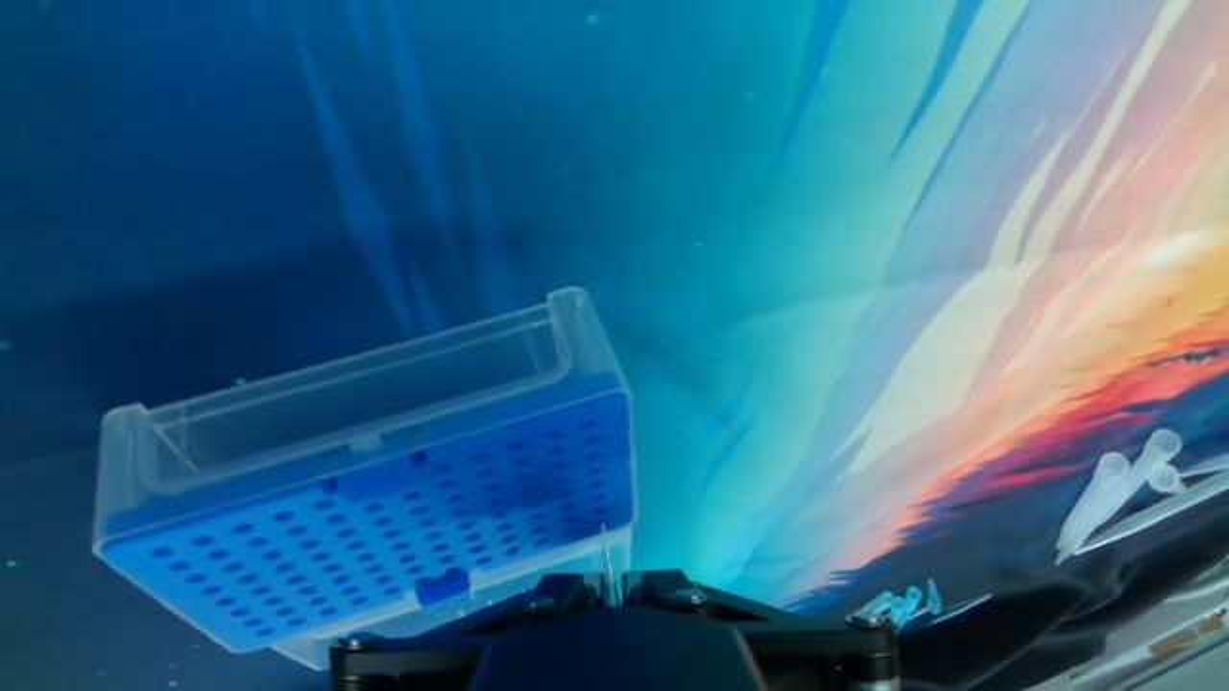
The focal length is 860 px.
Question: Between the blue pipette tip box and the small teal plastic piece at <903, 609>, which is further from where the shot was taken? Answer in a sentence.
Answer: The small teal plastic piece is further away.

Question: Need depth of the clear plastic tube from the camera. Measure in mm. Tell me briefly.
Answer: Maybe 508 millimeters.

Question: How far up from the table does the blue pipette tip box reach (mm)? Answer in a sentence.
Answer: I'd say 38 millimeters.

